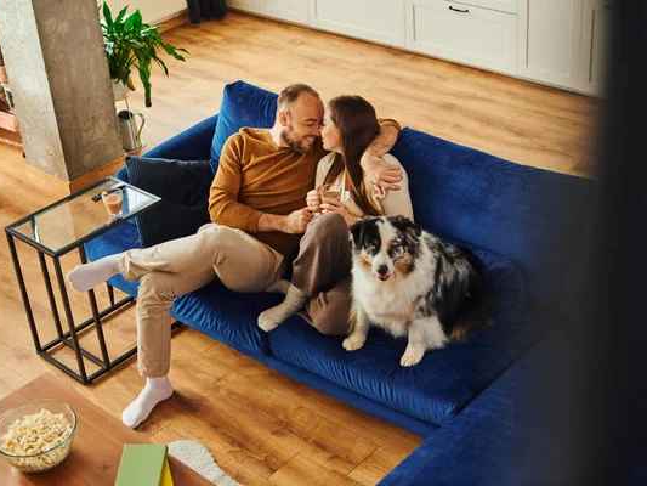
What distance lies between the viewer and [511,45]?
16.8ft

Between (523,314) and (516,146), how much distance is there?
78.9 inches

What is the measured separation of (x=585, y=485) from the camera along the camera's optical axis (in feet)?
0.71

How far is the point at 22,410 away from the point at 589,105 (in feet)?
7.84

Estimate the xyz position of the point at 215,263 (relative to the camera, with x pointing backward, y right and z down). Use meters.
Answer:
(-2.83, -0.35, 0.06)

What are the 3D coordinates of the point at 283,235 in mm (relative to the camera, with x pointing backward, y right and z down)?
(-2960, -135, -27)

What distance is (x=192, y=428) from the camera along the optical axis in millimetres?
2885

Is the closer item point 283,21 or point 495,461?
point 495,461

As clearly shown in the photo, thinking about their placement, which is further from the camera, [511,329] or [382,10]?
[382,10]

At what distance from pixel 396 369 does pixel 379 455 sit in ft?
1.21

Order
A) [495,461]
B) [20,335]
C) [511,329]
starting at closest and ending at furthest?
[495,461]
[511,329]
[20,335]

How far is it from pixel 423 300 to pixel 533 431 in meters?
2.24

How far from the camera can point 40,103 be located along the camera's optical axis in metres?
4.19

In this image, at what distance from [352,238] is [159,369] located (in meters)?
0.80

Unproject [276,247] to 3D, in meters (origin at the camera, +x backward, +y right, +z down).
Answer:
(-2.96, -0.16, 0.01)

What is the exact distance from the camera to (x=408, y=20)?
219 inches

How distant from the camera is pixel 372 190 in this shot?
2.80 m

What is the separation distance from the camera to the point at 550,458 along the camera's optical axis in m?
0.24

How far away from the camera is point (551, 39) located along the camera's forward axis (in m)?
0.24

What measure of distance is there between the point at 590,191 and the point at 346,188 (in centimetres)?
260

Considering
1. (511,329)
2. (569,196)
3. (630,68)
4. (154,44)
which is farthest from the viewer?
(154,44)

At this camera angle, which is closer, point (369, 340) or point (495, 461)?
point (495, 461)

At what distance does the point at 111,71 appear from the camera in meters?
4.44
